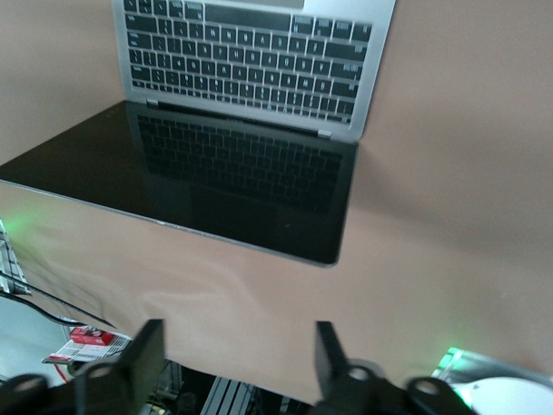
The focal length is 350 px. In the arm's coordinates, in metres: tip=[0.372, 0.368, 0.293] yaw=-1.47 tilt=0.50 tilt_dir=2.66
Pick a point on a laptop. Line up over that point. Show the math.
Laptop: pixel (229, 144)
Where the gripper would land: (321, 141)
Gap right in the picture ≈ -0.093 m
Gap up in the picture ≈ 0.002 m
Picture right, in the arm's axes = (cos(yaw), sin(yaw)) = (cos(-1.47), sin(-1.47)) = (0.101, -0.995)
Picture up, in the arm's axes = (-sin(yaw), cos(yaw)) = (0.995, 0.101)
Move = gap right × picture right + gap up × picture up = -0.093 × (0.101, -0.995) + 0.002 × (0.995, 0.101) = (-0.007, 0.093) m
Target = tip + move = (0.372, 0.368) + (-0.007, 0.093) = (0.365, 0.461) m
Length of the move = √((-0.007)² + 0.093²) = 0.093 m
Already lined up (within 0.02 m)? 0.093 ≥ 0.02, so no
